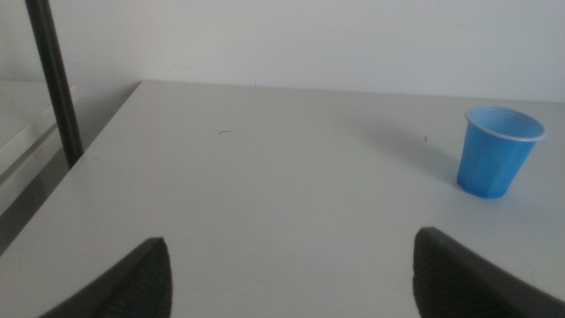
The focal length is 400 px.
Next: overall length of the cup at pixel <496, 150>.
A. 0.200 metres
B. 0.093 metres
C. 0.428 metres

B

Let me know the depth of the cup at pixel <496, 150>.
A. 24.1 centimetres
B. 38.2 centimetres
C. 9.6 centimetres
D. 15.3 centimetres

B

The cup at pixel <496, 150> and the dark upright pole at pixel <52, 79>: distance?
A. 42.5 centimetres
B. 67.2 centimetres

A

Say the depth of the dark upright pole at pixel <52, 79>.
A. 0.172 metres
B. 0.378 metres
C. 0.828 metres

B

